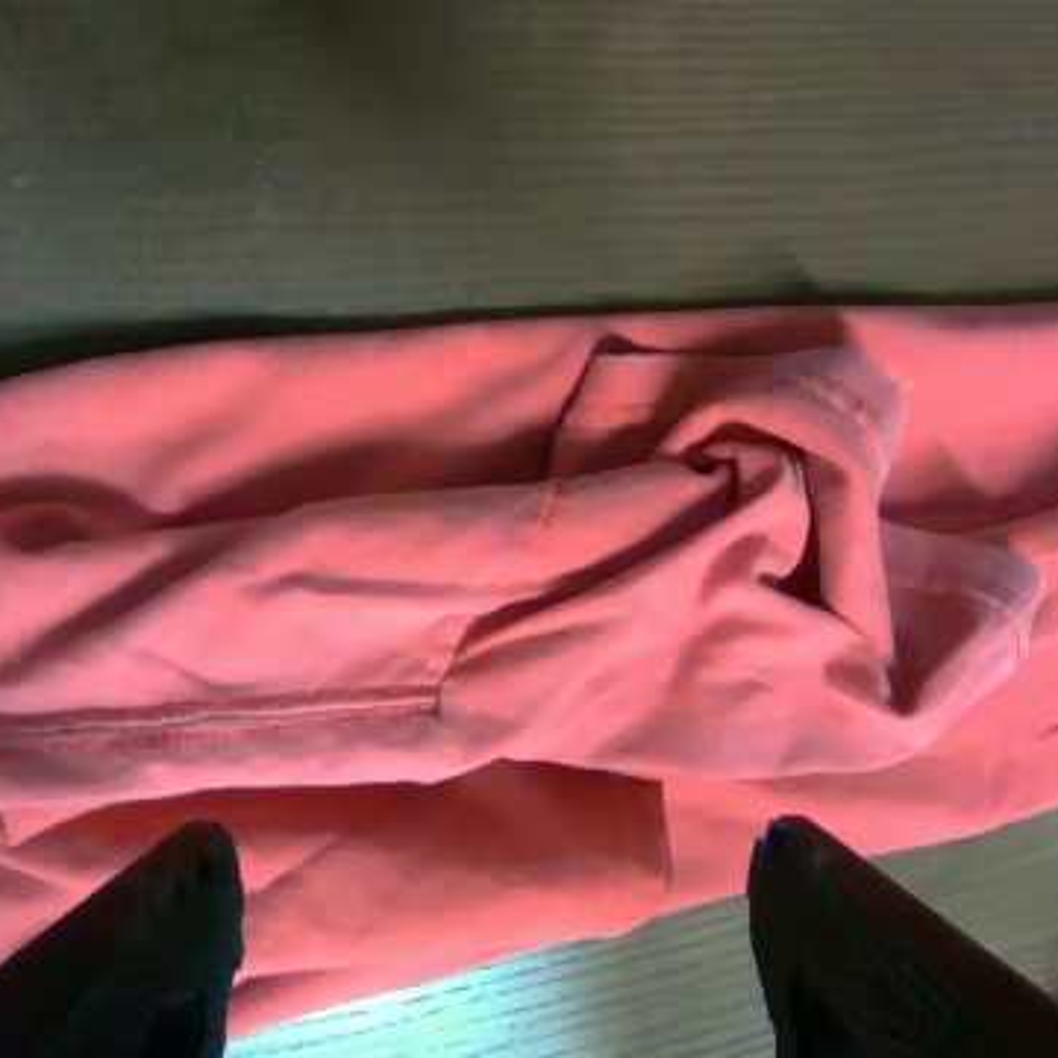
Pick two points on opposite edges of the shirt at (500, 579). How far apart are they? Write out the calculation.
Physical size ~ 15.1 cm
Opposite edges: (480, 324), (529, 948)
Apparent size = sqrt((529 - 480)**2 + (948 - 324)**2) = 626 px
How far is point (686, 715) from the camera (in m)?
0.23
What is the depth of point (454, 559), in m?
0.21
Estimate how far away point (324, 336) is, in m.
0.22
